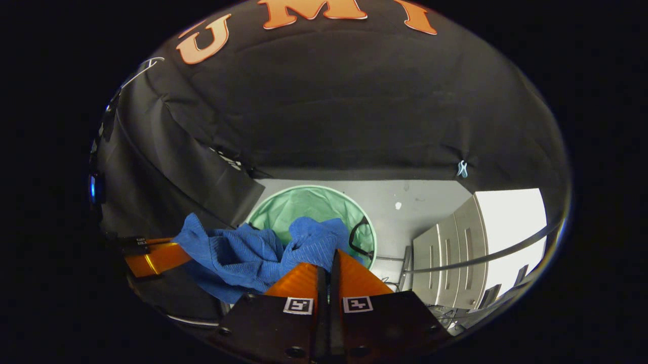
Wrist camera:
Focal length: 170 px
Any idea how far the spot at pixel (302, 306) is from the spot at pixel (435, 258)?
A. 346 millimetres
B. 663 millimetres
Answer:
B. 663 millimetres
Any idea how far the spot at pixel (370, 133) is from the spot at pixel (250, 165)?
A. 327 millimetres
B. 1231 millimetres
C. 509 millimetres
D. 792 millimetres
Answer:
D. 792 millimetres
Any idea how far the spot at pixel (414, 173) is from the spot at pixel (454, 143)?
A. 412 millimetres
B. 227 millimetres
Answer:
A. 412 millimetres
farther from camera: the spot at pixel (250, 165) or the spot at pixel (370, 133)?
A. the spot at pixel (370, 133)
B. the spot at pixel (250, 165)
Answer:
B. the spot at pixel (250, 165)
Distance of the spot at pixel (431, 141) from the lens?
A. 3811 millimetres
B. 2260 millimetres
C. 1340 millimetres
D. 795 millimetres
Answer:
D. 795 millimetres
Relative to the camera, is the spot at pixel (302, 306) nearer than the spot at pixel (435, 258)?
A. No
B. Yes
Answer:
B. Yes
